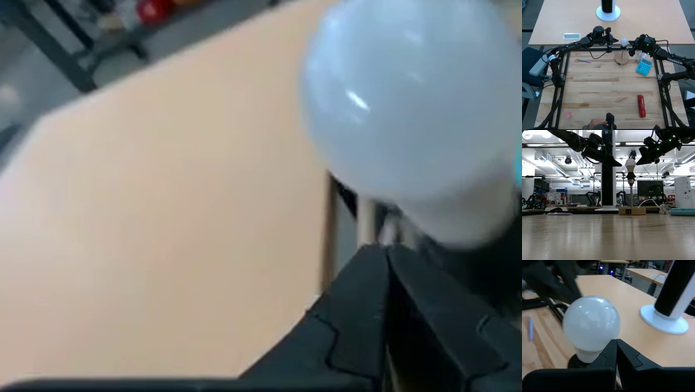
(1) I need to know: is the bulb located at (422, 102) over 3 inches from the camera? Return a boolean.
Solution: True
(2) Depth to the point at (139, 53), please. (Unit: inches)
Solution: 118.3
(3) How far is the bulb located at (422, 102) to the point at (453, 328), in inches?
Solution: 2.3
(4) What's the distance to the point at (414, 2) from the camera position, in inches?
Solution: 4.8
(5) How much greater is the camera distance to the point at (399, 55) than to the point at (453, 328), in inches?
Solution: 1.8
